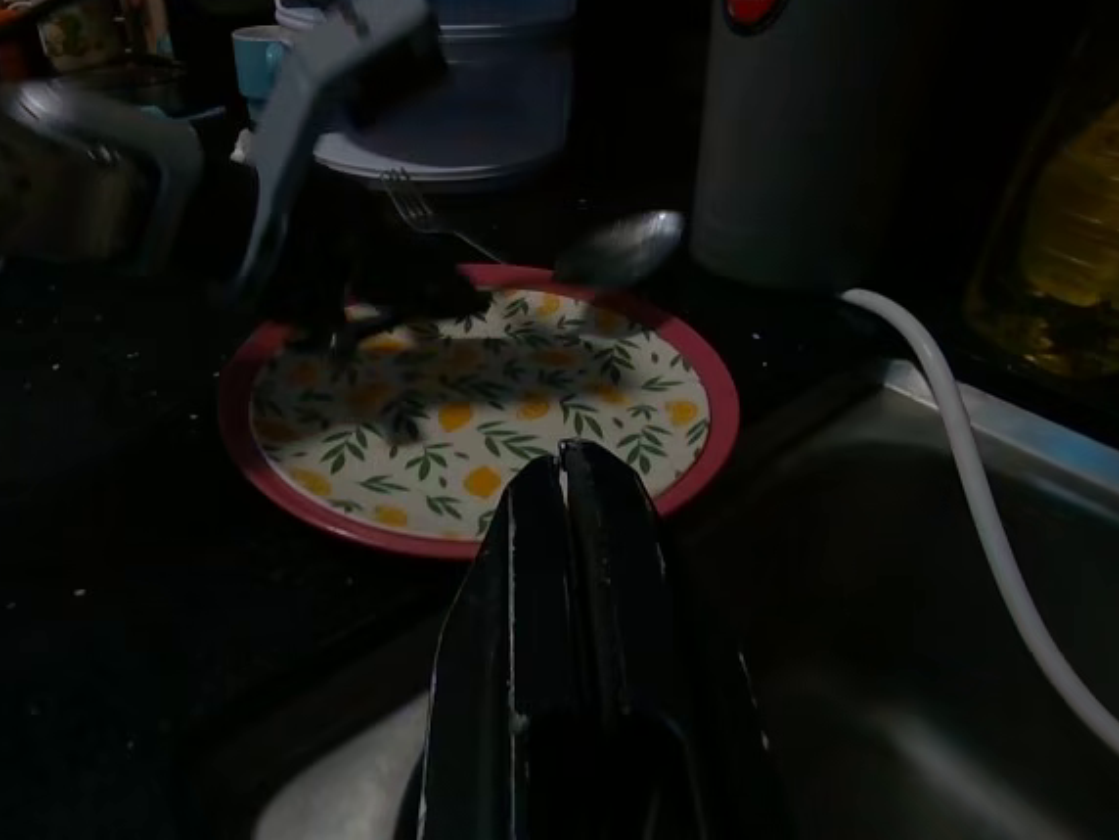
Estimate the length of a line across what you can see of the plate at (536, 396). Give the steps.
True span ≈ 21.0 cm
Endpoints: (237, 463), (718, 357)
Span in pixels = sqrt((718 - 237)^2 + (463 - 357)^2) = 493 px
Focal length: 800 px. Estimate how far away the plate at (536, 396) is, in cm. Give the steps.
Distance = focal length * true span / span in pixels = 800 * 21.0 / 493 = 34.1 cm
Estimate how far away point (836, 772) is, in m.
0.434
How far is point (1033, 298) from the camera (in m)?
0.402
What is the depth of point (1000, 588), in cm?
36.3
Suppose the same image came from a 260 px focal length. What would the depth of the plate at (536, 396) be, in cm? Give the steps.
Distance = focal length * true span / span in pixels = 260 * 21.0 / 493 = 11.1 cm
